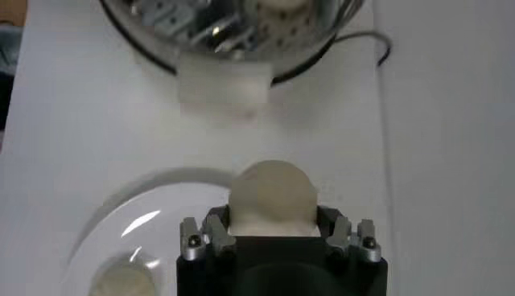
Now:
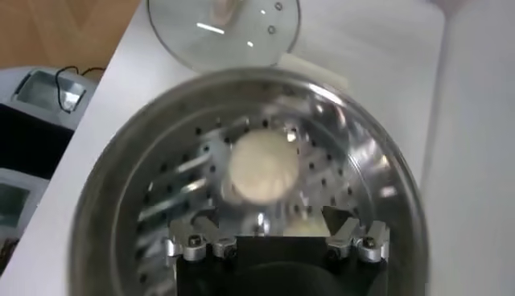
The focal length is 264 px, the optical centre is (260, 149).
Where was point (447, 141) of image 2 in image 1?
out of view
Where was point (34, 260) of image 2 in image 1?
[32, 113]
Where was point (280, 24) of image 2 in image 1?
out of view
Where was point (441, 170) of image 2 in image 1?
out of view
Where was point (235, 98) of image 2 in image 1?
out of view
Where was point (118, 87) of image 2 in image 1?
out of view
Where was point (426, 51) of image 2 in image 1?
out of view
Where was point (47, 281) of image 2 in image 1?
[52, 129]
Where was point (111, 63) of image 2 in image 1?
out of view
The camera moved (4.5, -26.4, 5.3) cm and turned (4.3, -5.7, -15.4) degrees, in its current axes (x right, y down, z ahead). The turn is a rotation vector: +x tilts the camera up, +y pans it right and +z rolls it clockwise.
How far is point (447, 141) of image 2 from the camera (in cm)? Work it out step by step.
Same point in image 1: out of view, so can't triangulate
Depth ≈ 47.0 cm
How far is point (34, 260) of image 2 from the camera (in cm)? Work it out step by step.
Same point in image 1: (32, 113)
Lens distortion: small
Corrected for the turn = (32, 113) rotated by (-4.3, 5.7, 15.4) degrees = (90, 84)
Parallax in y = 84 - 260 = -176 px
Pixels from centre = 84 - 149 = -65 px
Depth = (focal length * move down - pixels from centre * move ahead) / parallax = (264 * (-26.4) - (-65) * 5.3) / (-176) = (-6969.6 - (-344.5)) / (-176) = -6625.1 / (-176) = 37.6 cm
